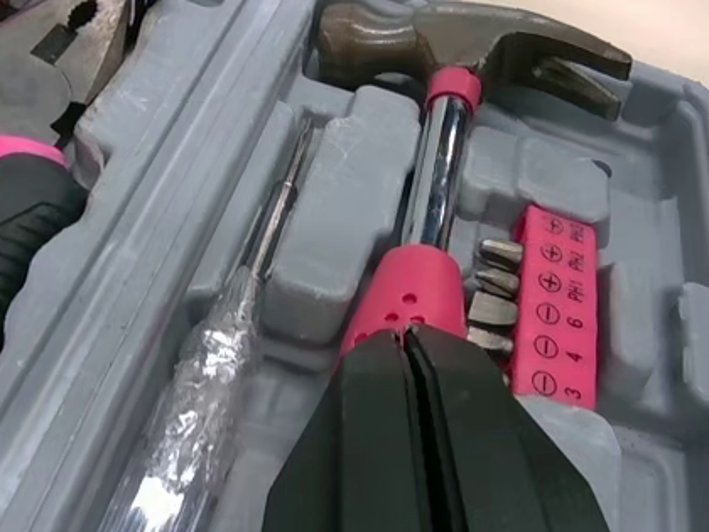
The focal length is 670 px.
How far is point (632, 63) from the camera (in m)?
0.157
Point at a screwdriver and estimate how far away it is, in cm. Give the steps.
Location: (173, 483)
Edge pixels: (160, 403), (236, 437)
Apparent span = √((236 − 160)² + (437 − 403)²) = 83 px
Actual span ≈ 1.3 cm
Distance from the camera = focal length × actual span / apparent span = 670 × 1.3 / 83 = 10.5 cm
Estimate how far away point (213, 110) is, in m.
0.134
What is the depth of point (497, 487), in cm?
6.4
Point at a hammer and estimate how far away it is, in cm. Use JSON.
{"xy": [461, 49], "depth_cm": 15.7}
